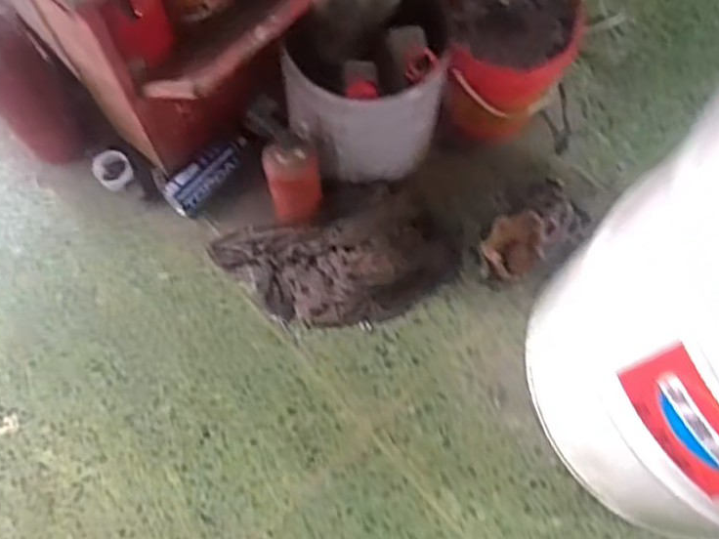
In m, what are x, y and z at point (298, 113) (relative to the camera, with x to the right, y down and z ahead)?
(-0.101, -0.258, 1.126)

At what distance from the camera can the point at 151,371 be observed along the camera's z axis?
1176 millimetres

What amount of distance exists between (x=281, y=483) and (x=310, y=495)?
0.051m

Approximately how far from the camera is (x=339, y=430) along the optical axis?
1149 mm

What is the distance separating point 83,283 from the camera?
4.013ft

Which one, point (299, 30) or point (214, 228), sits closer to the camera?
point (299, 30)

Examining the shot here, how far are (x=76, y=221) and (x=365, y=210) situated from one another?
21.38 inches

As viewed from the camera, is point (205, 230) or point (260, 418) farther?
point (205, 230)

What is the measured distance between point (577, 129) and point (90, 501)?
1102mm

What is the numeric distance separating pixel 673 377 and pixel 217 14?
836 mm

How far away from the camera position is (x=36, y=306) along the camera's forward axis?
1.203 m

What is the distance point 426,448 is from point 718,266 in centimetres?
63.7

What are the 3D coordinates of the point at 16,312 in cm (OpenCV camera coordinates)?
(-61.0, 7.7, 119.8)

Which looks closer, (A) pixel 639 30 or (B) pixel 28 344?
(B) pixel 28 344

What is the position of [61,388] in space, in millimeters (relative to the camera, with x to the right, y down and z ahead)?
(-514, 204, 1162)

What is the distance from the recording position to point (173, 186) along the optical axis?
1.222 meters

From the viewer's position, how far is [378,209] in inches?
46.20

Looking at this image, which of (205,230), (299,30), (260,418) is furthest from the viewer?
(205,230)

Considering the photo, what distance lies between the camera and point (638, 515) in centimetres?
106.6

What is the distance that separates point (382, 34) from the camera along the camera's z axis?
1.051 m

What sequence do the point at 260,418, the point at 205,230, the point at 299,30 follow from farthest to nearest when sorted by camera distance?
the point at 205,230 → the point at 260,418 → the point at 299,30

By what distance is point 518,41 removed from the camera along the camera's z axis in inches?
45.64

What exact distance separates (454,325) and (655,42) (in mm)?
701
